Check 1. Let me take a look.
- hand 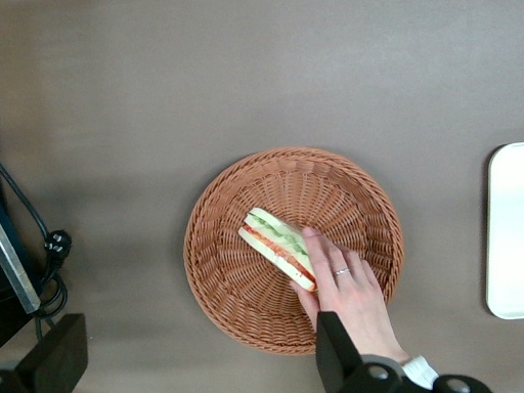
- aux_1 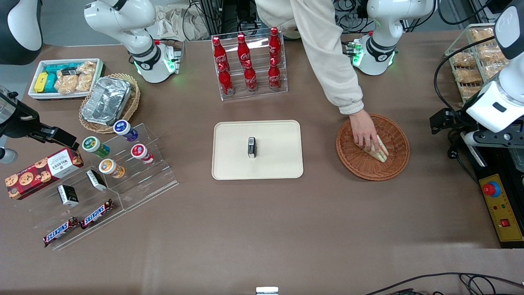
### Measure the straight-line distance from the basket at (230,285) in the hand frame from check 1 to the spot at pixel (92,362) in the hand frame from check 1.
27 cm

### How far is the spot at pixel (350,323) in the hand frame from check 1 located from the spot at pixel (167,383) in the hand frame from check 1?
35 cm

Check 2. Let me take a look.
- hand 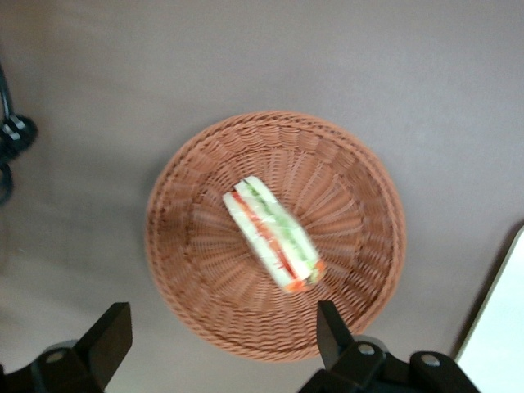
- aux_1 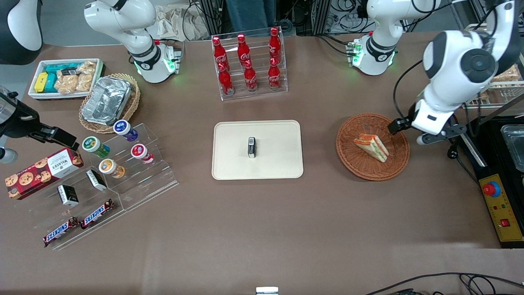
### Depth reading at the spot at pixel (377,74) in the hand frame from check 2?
36 cm

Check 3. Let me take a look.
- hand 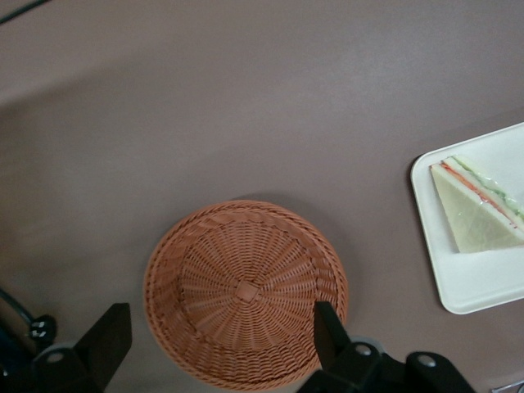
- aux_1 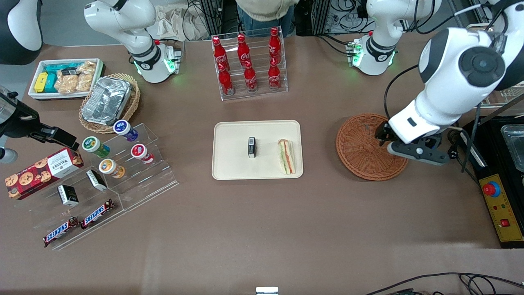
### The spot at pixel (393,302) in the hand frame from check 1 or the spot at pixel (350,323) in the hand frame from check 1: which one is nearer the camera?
the spot at pixel (350,323) in the hand frame from check 1

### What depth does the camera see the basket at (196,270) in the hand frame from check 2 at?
41 cm

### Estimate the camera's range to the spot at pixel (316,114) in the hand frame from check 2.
38 cm

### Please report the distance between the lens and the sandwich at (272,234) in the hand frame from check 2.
31 cm

